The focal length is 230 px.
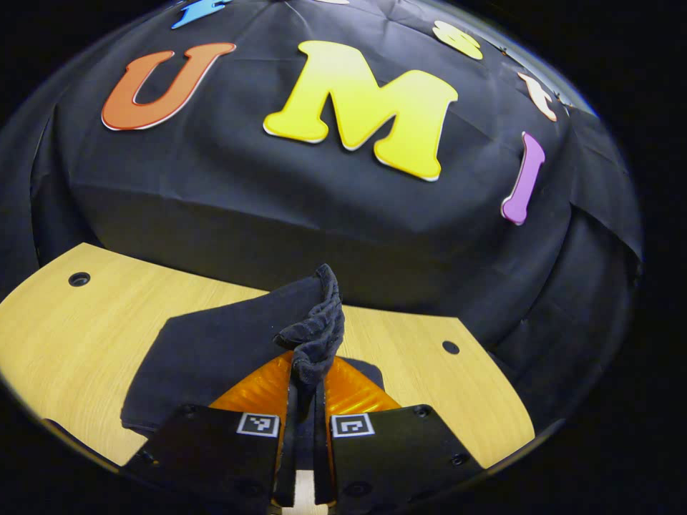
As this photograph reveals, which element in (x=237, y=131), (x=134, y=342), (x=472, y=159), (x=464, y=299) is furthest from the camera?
(x=464, y=299)

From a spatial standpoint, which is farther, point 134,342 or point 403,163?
point 403,163

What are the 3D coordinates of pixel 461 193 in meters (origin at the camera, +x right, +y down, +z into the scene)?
(0.265, -0.159, 0.441)

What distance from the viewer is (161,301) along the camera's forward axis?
12.41 inches

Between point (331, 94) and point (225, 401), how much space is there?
48.4 centimetres

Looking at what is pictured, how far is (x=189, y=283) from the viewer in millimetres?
403

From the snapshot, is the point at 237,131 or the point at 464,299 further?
the point at 464,299

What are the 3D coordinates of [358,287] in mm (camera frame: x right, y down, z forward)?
(36, 77, 520)

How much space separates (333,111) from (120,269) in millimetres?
583

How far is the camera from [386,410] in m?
0.07

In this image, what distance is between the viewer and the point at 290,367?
0.11 metres

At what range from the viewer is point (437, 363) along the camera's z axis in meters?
0.42

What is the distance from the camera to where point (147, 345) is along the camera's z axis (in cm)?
21.6

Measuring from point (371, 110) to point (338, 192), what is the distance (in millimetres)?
197

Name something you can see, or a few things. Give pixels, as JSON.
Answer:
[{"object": "table", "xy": [71, 337]}]

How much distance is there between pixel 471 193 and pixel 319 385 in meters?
0.52

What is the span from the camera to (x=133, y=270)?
1.145 ft

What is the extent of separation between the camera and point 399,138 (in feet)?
1.22
